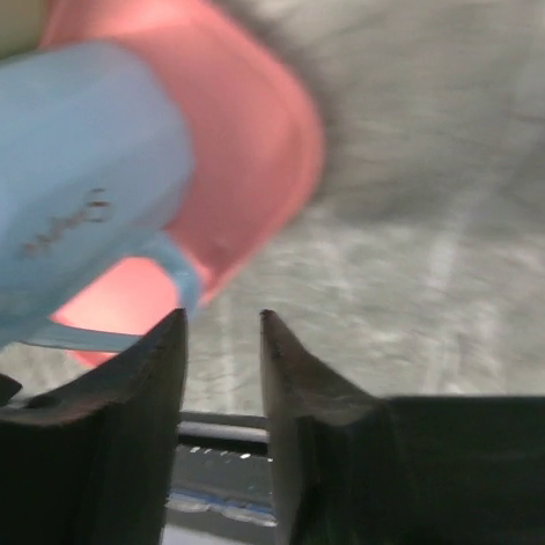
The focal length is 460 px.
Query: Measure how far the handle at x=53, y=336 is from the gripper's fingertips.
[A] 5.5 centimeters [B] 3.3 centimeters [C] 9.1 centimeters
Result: [A]
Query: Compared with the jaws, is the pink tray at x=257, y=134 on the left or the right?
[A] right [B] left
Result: [A]
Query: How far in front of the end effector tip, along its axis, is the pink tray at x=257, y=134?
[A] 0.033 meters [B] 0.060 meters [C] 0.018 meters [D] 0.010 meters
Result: [B]
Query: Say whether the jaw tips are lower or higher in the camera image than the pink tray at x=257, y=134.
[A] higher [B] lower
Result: [B]
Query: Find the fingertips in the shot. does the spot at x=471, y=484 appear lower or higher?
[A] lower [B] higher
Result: [A]
